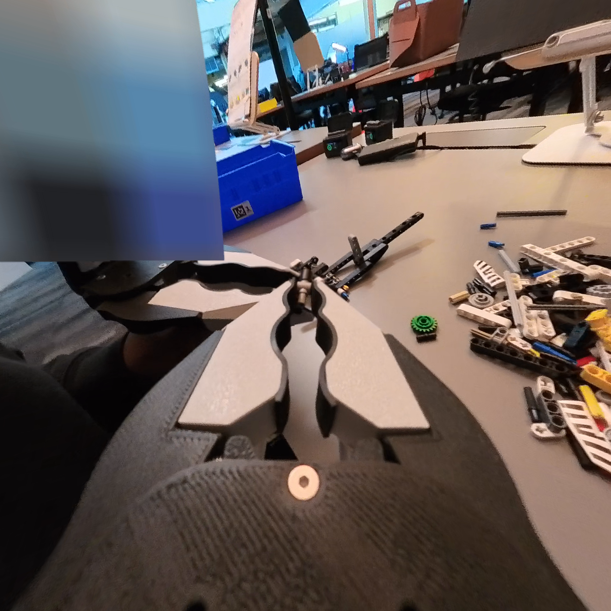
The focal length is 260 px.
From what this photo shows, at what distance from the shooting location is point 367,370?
7.9cm

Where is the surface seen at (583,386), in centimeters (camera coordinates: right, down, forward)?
(17.2, 5.0, 15.9)

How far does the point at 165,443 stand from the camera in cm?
6.0

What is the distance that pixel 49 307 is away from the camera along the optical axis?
8.124 feet

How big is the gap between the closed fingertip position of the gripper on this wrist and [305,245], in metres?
0.271

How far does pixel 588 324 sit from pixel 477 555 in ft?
0.683

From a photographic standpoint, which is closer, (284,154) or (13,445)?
(13,445)

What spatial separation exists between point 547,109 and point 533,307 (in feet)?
10.141

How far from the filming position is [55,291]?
2.741m

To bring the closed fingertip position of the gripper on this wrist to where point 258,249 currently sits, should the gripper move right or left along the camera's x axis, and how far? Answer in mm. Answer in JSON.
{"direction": "left", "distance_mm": 82}

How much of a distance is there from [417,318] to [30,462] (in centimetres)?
28.3

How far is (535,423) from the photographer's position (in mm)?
154

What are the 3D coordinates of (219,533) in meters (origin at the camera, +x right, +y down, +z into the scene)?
(-0.015, 0.039, 0.043)

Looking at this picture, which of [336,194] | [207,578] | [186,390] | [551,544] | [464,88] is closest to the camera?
[207,578]

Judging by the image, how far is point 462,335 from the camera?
0.706ft

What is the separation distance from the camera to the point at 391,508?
0.152ft

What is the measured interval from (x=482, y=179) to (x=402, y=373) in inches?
18.28

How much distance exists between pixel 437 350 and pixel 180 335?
0.205 meters

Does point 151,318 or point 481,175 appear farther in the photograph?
point 481,175

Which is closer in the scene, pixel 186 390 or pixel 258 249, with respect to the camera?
pixel 186 390

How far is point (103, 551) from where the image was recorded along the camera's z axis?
0.136 ft

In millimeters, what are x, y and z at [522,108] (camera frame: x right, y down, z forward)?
(1978, -1793, 2335)

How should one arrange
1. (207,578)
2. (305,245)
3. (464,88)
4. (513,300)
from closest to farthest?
(207,578)
(513,300)
(305,245)
(464,88)

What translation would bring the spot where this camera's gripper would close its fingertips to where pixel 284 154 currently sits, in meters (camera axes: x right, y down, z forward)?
(-0.048, -0.330, 0.432)

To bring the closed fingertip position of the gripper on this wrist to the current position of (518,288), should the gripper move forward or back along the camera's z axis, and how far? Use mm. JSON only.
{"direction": "forward", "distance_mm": 73}

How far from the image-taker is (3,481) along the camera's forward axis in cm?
13.2

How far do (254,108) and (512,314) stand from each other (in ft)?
4.014
